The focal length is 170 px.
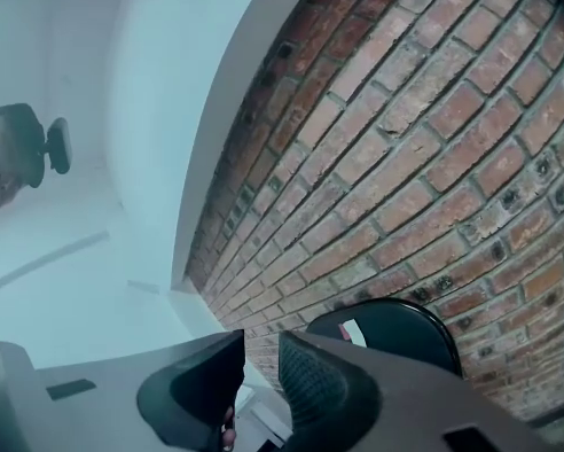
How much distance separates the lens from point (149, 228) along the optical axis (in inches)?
30.07

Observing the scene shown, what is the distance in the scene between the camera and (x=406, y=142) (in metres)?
0.26

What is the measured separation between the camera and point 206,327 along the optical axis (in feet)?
3.00

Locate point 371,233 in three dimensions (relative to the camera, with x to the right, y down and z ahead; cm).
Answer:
(18.1, 1.2, 33.5)

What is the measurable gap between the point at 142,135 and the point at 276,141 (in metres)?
0.54

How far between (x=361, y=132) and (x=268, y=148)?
21.4 cm

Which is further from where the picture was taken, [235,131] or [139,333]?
[139,333]

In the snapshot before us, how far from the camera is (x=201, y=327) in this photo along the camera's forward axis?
0.90 meters

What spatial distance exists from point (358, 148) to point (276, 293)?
46.7 cm

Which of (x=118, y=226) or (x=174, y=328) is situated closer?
(x=174, y=328)

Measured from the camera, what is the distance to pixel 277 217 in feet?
1.51

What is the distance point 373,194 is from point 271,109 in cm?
29.4

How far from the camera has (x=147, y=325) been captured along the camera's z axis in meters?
0.78

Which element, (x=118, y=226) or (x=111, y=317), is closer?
(x=111, y=317)

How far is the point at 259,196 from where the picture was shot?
47.5 cm

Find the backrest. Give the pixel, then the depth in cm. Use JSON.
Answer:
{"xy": [402, 328], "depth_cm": 27.4}

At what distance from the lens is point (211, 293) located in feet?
2.88

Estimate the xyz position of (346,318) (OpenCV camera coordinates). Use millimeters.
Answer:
(159, 213, 369)
